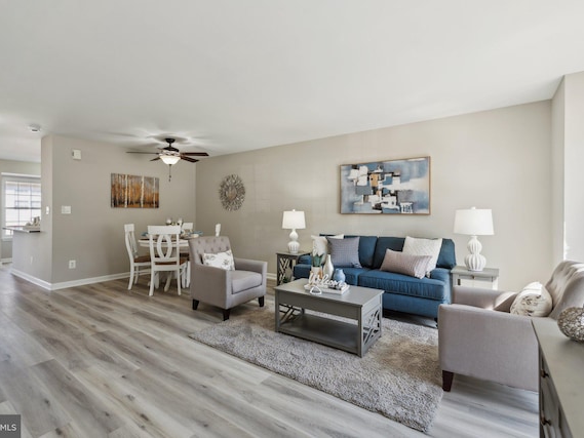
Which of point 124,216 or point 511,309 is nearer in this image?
point 511,309

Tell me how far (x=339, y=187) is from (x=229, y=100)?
2.25 meters

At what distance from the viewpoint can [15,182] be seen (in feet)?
23.3

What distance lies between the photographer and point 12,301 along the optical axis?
13.0 feet

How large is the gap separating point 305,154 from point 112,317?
3674 millimetres

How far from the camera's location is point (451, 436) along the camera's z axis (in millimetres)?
1713

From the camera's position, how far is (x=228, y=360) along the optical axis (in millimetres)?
2509

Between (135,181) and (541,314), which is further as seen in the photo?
(135,181)

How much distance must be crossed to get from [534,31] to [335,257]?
9.45 feet

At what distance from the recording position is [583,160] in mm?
2838

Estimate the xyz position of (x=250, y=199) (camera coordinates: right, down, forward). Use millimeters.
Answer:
(-810, -379, 5965)

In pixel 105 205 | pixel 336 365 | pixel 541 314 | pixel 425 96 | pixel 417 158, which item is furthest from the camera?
pixel 105 205

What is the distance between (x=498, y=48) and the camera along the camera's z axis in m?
2.44

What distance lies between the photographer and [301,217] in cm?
481

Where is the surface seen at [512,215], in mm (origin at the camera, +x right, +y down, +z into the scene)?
(2567, -36, 3724)

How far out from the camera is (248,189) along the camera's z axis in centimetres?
599

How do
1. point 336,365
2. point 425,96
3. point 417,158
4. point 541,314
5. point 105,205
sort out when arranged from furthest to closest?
1. point 105,205
2. point 417,158
3. point 425,96
4. point 336,365
5. point 541,314

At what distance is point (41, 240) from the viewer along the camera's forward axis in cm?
491

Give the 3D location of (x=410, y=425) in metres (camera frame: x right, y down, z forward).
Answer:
(0.67, 1.17, 1.78)

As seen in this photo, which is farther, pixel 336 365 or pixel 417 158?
pixel 417 158

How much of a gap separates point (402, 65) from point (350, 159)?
2191 millimetres

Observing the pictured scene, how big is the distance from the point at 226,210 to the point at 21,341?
402 centimetres

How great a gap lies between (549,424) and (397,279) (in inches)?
94.3
